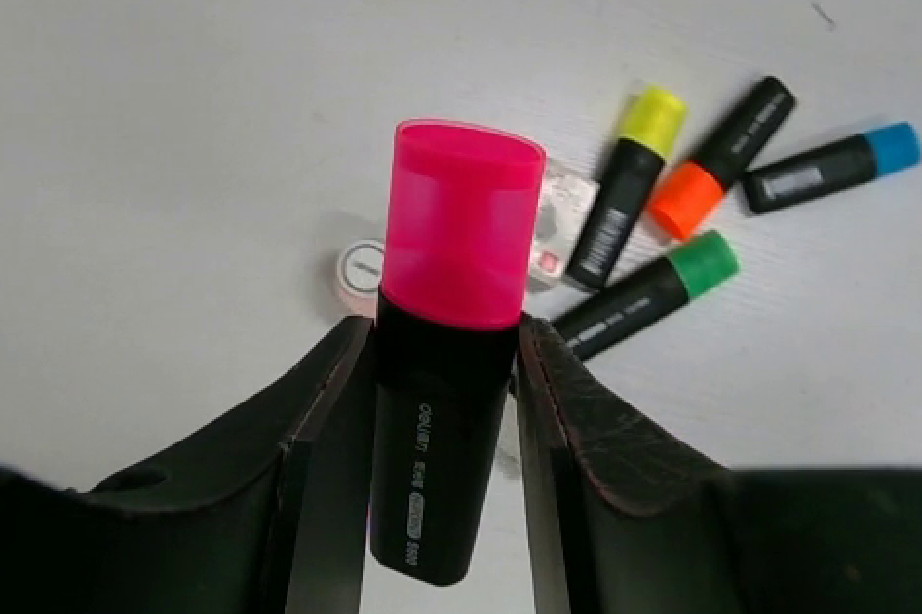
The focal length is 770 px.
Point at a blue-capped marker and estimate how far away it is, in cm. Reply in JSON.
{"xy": [843, 164], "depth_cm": 40.0}
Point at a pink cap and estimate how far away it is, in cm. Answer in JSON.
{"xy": [464, 188], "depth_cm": 12.2}
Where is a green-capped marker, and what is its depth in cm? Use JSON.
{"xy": [698, 266], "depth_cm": 37.2}
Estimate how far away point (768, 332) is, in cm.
39.5
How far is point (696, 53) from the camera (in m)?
0.405
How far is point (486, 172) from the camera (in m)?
0.122
